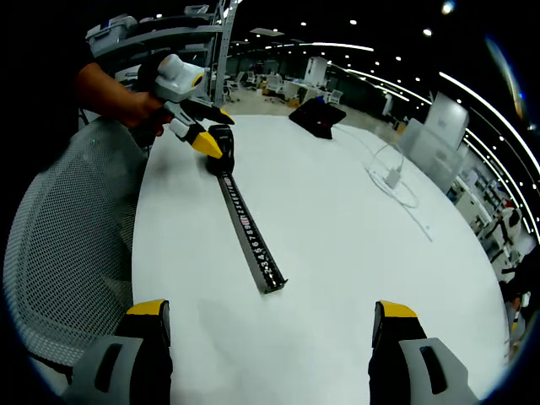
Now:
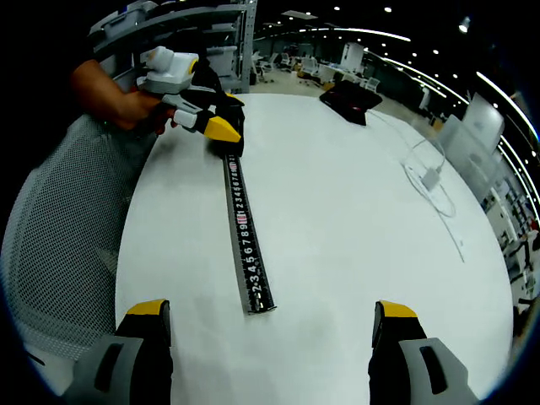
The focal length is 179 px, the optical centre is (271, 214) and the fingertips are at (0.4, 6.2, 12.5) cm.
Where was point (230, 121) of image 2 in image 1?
[215, 138]
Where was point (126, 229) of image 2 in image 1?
[135, 237]
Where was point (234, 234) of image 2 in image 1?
[240, 234]
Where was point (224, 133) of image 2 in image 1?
[208, 149]
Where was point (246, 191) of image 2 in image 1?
[243, 201]
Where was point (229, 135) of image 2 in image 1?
[212, 151]
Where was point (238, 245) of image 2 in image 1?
[247, 241]
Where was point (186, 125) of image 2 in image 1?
[179, 134]
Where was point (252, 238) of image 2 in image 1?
[257, 235]
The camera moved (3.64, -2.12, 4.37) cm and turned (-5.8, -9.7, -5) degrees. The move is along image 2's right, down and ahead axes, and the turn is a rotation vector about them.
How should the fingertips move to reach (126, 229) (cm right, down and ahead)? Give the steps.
Same point in image 1: (135, 237)
Lens distortion: too large to triangulate
Depth ≈ 18.2 cm
Right of the camera ≈ -19.7 cm
Down from the camera ≈ 2.1 cm
Offset = (right, down, depth) − fingertips = (-19.7, 2.1, 18.2) − (0.4, 6.2, 12.5) = (-20.1, -4.1, 5.7) cm
Between the fingers? no
